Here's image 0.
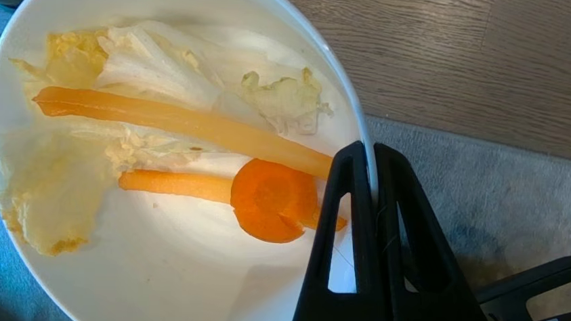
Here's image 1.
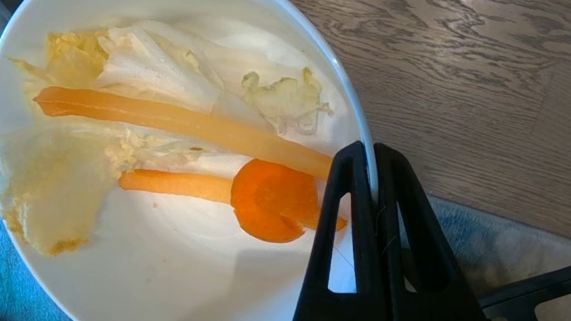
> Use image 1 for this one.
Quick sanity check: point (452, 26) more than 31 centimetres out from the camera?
yes
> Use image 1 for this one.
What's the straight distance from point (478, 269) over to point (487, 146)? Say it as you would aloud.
twenty-two centimetres
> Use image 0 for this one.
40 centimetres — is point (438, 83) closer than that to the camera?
no
